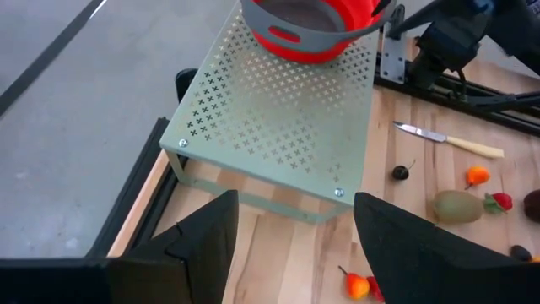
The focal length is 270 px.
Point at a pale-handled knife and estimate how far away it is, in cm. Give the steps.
Location: (483, 150)
Edges: (396, 127), (504, 156)
Size in the image = √((504 − 396)² + (156 − 127)²) = 112 px
True size ≈ 20.9 cm
Distance = focal length × true size / size in the image = 270 × 20.9 / 112 = 50.4 cm
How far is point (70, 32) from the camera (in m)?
1.534
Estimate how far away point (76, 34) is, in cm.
153.7
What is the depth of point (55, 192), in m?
1.165
